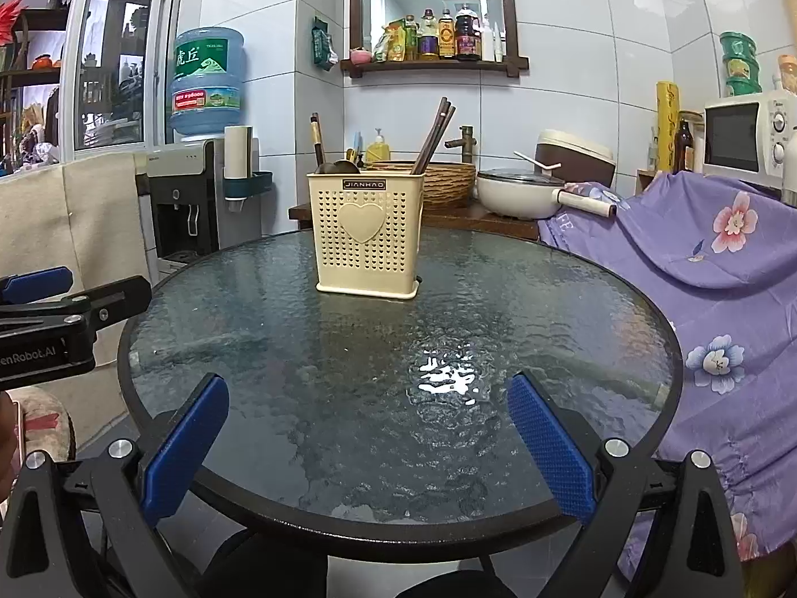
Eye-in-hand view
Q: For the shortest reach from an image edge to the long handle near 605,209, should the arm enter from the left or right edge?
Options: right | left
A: right
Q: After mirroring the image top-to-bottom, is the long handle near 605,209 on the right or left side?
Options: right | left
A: right
